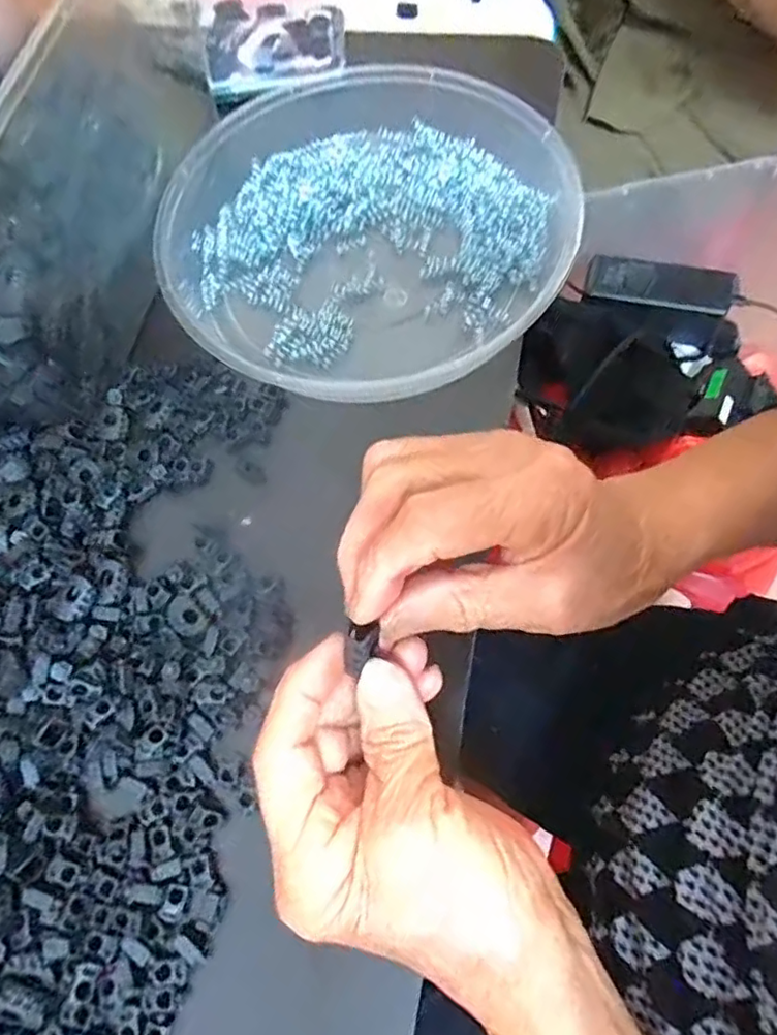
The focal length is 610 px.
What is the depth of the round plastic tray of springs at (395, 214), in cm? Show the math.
Edges: (153, 231), (583, 231)
Actual size ~ 25.5 cm
Size in pixels = 583 - 153 = 430 px
Depth = focal length * actual size / size in pixels = 610 * 25.5 / 430 = 36.2 cm
